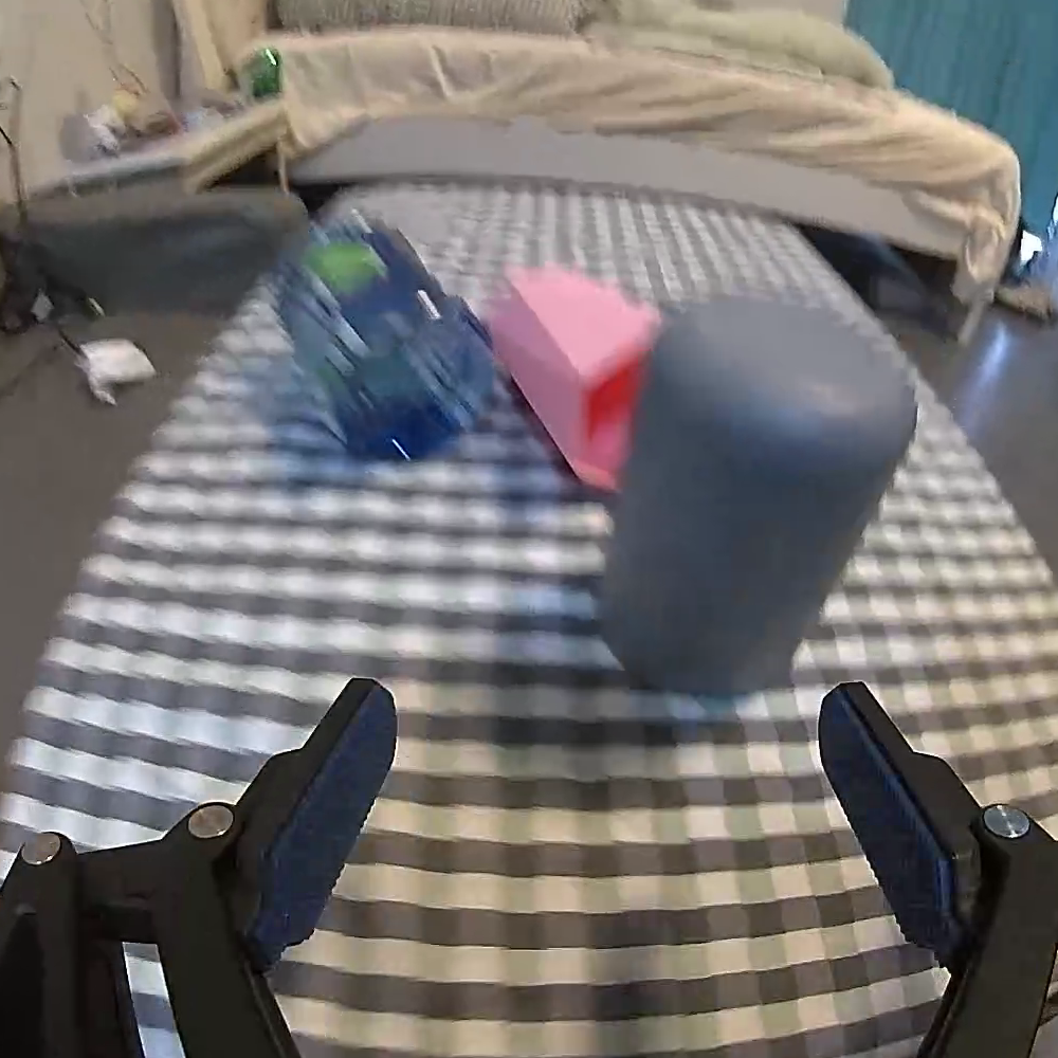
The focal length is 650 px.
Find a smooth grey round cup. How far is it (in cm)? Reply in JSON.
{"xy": [773, 425], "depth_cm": 12.7}
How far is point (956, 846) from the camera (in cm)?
6.5
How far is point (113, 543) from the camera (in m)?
0.194
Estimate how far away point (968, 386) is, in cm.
147.1
